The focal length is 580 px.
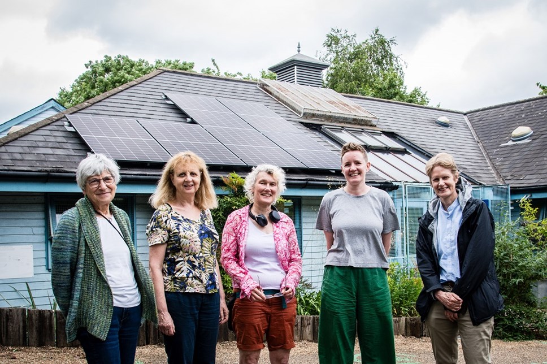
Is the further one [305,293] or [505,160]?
[505,160]

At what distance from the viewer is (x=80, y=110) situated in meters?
11.5

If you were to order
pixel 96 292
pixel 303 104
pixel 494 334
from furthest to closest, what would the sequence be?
pixel 303 104, pixel 494 334, pixel 96 292

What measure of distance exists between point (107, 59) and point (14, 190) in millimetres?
29627

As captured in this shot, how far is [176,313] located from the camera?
4.11 m

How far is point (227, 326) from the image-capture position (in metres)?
7.83

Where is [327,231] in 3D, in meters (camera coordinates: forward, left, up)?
(4.96, -0.46, -0.42)

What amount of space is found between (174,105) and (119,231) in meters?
9.44

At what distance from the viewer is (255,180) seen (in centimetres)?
487

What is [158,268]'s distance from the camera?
4.13m

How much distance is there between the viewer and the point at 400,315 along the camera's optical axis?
8.95 m

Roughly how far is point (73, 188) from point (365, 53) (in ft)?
110

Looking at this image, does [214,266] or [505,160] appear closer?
[214,266]

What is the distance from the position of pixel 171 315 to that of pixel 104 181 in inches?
41.7

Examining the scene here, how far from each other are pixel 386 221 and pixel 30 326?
4828 mm

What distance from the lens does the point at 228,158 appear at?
10.3 m

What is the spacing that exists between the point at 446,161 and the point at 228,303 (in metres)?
2.09

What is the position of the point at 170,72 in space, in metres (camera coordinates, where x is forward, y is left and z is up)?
(15.70, 2.77, 2.96)

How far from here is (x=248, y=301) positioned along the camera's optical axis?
457 centimetres

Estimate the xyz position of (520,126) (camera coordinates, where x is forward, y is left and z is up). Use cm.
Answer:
(1827, -778, 173)

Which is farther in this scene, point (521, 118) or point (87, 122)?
point (521, 118)

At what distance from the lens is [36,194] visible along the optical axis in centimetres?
933

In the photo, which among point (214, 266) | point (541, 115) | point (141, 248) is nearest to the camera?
point (214, 266)
